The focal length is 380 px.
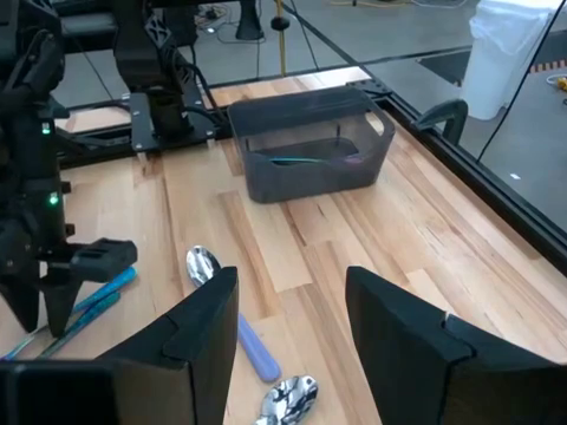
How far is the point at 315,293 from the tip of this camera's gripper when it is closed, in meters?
0.296

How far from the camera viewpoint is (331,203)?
1.632 ft

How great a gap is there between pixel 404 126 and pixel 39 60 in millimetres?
517

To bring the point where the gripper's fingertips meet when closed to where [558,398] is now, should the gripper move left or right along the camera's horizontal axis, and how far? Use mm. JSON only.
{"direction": "right", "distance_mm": 26}

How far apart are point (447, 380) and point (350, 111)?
55.4cm

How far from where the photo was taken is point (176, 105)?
0.557 m

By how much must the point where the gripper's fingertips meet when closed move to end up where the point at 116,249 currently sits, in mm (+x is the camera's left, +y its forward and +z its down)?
(147, 211, 13)

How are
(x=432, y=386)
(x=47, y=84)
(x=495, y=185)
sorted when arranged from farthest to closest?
1. (x=495, y=185)
2. (x=47, y=84)
3. (x=432, y=386)

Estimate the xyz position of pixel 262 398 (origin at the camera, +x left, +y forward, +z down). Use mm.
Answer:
(18, 320, 156)

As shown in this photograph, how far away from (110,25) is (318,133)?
609 millimetres

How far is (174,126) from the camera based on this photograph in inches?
22.58

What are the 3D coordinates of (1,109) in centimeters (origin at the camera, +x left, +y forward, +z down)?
(20.6, 26.8, -7.6)

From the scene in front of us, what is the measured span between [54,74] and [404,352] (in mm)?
333

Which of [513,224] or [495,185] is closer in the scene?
[513,224]

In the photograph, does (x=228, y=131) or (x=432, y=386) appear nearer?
(x=432, y=386)

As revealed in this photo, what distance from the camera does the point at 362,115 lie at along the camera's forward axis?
22.29 inches

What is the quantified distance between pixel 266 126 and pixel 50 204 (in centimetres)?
32.7

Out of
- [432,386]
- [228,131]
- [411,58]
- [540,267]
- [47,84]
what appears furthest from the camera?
[411,58]

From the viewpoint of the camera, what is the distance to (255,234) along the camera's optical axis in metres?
0.458

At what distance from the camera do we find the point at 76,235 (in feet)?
1.500

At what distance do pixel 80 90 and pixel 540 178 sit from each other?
259.6cm

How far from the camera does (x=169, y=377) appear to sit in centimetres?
4.6

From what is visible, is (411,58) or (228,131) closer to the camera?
(228,131)

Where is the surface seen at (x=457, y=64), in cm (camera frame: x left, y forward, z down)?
(-123.4, 279.1, -105.3)

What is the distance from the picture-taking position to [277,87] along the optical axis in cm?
74.4

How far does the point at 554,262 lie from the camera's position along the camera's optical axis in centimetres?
42.5

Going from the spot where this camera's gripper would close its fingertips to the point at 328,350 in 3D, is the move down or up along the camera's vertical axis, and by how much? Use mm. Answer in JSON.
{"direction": "down", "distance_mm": 106}
